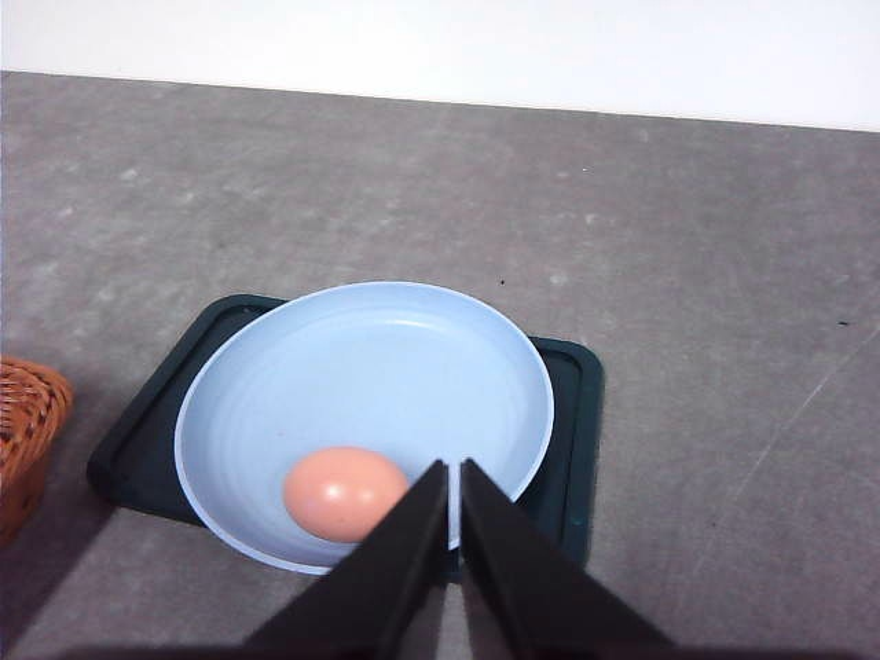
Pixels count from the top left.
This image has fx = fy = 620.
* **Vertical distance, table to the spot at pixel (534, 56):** 2 inches
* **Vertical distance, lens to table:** 11 inches
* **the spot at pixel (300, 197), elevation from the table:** 0 inches
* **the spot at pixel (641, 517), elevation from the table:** 0 inches
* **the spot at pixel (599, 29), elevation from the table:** 3 inches
